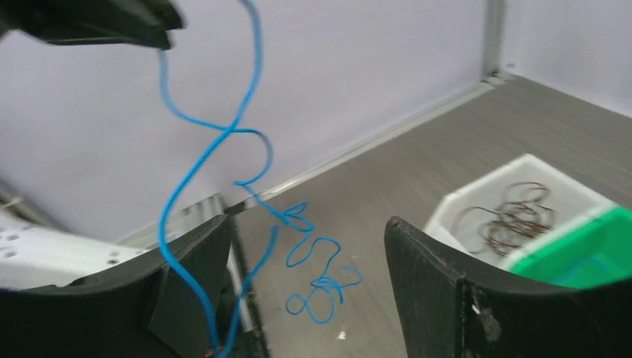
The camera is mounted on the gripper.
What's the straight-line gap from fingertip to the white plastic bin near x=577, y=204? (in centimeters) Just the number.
42.2

